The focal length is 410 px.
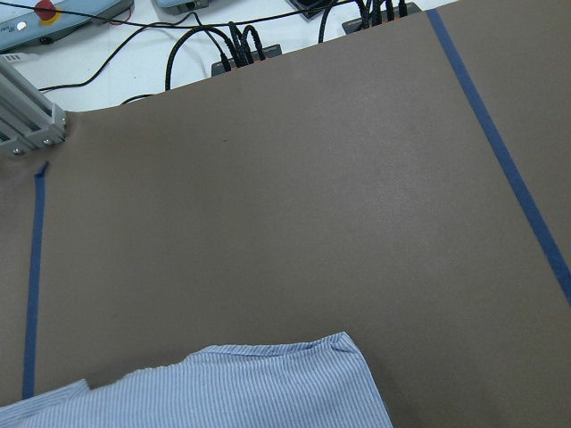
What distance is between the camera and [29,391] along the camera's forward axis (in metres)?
0.316

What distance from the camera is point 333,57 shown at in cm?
39.2

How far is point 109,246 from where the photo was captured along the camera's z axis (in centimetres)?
35.4

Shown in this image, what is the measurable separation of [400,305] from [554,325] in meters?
0.097

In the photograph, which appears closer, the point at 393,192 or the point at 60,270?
the point at 393,192

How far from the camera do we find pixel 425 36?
380mm

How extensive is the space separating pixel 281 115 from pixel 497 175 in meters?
0.186

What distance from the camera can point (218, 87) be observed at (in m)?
0.404

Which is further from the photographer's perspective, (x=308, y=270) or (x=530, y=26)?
(x=530, y=26)

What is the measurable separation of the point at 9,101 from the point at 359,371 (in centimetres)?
35.7

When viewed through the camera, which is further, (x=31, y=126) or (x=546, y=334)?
(x=31, y=126)

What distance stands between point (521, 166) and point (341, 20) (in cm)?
33.3

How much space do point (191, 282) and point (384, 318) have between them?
150mm

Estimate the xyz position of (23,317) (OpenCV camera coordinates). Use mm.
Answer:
(-219, 88, 342)

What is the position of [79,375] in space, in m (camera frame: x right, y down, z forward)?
(-0.157, 0.124, 0.313)

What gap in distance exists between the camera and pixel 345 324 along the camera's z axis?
0.291m

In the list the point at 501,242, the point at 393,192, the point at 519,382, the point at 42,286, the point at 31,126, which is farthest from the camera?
the point at 31,126

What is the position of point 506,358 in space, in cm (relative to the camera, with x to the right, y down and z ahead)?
(14.0, 9.3, 26.3)

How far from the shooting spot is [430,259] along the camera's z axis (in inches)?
11.69

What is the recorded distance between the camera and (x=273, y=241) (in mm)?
327

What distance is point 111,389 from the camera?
301 mm

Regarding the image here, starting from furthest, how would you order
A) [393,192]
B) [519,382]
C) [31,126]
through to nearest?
[31,126] → [393,192] → [519,382]
